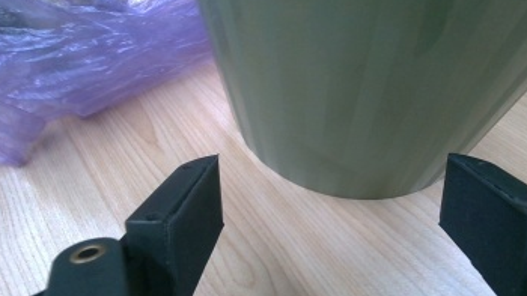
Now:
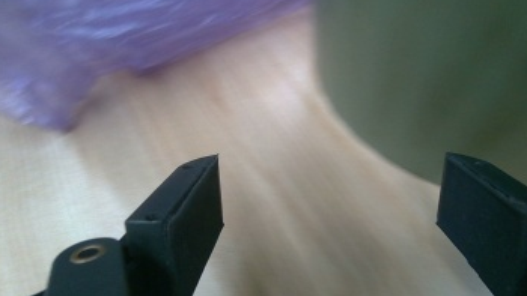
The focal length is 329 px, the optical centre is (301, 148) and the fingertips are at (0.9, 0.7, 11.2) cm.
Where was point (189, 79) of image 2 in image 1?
[125, 123]
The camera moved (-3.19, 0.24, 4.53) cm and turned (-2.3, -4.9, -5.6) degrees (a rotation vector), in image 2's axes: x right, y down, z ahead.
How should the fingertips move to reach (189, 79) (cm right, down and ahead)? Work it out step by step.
Match in image 1: (125, 123)
Lens distortion: small
With the camera's turn undone = (125, 123) rotated by (2.3, 4.9, 5.6) degrees = (163, 96)
Parallax in x = 163 - 189 = -26 px
Pixels from centre = 163 - 301 = -138 px
Depth = (focal length * move right - pixels from centre * move ahead) / parallax = (329 * (-3.19) - (-138) * 4.53) / (-26) = (-1049.51 - (-625.14)) / (-26) = -424.37 / (-26) = 16.3 cm
Right of the camera = (x - centre x) * depth / focal length = (189 - 301) * 16.3 / 329 = -5.5 cm
Down from the camera = (y - centre y) * depth / focal length = (79 - 148) * 16.3 / 329 = -3.4 cm
Offset = (right, down, depth) - fingertips = (-5.5, -3.4, 16.3) - (0.9, 0.7, 11.2) = (-6.4, -4.1, 5.1) cm
If I closed now, would that point be between the fingertips? no
